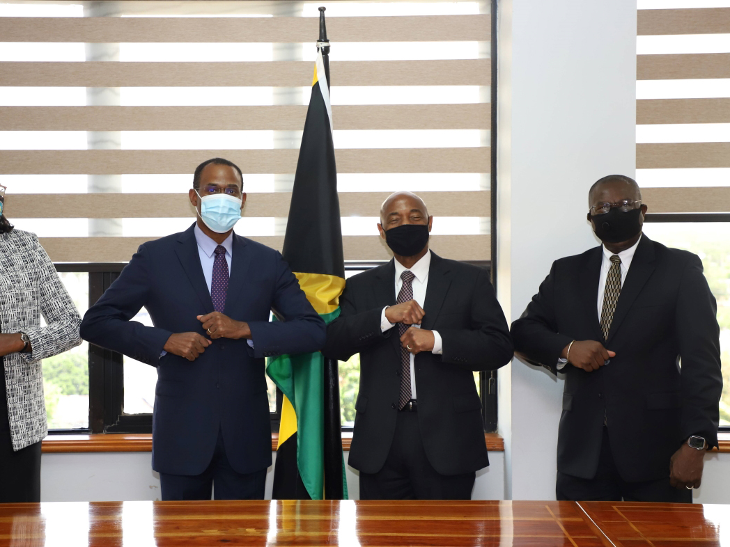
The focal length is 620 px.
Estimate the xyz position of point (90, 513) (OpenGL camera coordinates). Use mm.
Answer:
(-659, -577, -1474)

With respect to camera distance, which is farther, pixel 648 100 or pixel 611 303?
pixel 648 100

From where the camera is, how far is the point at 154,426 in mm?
2189

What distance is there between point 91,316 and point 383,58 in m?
1.85

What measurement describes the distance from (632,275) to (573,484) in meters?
0.78

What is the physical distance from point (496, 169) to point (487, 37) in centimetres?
64

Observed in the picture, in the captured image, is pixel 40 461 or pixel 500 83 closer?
pixel 40 461

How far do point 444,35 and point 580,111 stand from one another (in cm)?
75

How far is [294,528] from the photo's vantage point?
1389mm

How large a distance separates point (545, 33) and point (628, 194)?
3.11 feet

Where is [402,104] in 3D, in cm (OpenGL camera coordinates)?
(18, 82, -303)

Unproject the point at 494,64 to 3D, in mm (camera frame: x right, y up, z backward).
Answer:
(624, 1015, -3056)

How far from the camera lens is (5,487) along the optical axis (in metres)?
2.15

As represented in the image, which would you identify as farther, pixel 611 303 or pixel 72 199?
pixel 72 199

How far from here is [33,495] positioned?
7.33 ft

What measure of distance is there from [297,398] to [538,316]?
40.1 inches

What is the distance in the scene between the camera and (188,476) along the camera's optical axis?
2.13 m

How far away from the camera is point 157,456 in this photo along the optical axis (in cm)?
214

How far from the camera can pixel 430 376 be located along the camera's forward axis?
2.24 metres

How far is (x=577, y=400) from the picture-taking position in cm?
230

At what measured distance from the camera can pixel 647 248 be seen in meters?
2.32
